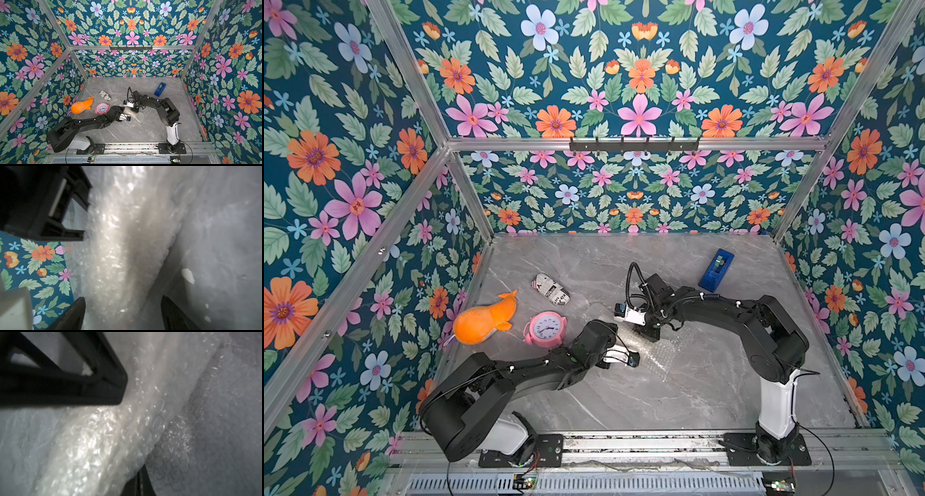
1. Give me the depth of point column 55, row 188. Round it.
~6 centimetres.
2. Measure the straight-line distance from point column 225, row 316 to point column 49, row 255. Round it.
~58 centimetres.
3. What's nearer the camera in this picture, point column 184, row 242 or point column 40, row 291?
Point column 184, row 242.
